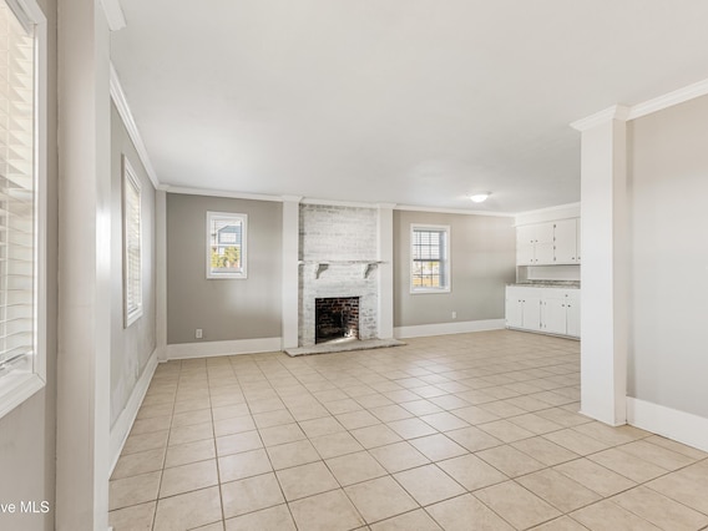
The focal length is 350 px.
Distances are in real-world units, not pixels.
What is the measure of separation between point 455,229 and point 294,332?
4.04 meters

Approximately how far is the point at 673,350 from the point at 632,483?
116 cm

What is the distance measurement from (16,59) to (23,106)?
0.50 feet

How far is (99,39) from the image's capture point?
152cm

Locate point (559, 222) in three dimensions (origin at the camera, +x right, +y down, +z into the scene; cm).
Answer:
(406, -85, 725)

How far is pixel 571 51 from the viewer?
2152 millimetres

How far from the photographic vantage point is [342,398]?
3.68 metres

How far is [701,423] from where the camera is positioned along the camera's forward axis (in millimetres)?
2717

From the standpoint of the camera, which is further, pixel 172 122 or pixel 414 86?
pixel 172 122

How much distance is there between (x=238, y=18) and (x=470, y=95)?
66.3 inches

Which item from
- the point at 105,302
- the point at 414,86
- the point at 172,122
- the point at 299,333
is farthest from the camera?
the point at 299,333

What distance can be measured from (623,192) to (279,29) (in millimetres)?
2995

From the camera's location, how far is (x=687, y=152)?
2.78 metres

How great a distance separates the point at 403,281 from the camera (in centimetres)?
711

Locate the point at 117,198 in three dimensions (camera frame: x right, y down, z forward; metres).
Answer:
(-1.80, -0.51, 2.59)

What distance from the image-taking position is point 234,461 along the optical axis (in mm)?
2417

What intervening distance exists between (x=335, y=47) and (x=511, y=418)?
327cm

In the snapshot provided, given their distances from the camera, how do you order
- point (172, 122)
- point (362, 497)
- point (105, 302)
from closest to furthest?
point (105, 302) → point (362, 497) → point (172, 122)

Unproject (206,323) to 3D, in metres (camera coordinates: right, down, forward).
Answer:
(-2.30, 0.90, 5.36)

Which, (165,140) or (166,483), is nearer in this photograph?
(166,483)

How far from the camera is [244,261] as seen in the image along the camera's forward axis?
5642 millimetres

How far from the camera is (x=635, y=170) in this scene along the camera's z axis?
10.1 feet
